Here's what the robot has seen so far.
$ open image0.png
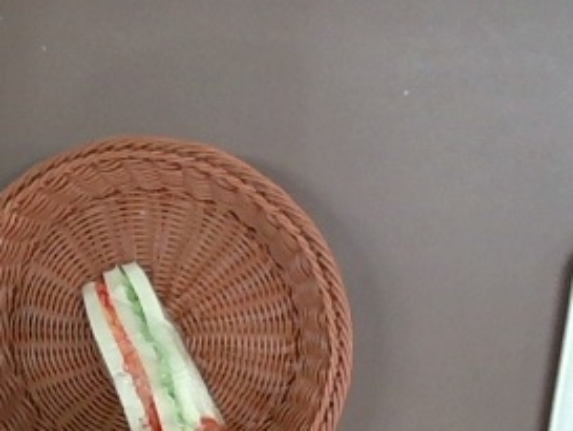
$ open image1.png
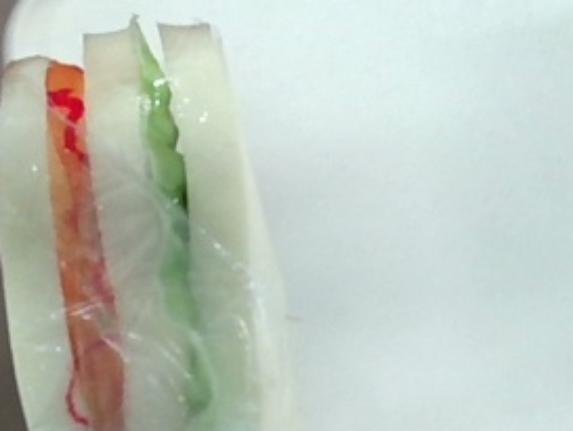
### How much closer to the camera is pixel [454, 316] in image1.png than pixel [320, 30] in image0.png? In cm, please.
23.3 cm

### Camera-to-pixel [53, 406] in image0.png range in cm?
60.8 cm

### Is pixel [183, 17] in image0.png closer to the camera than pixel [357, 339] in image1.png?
No

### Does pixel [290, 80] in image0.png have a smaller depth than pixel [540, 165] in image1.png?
No

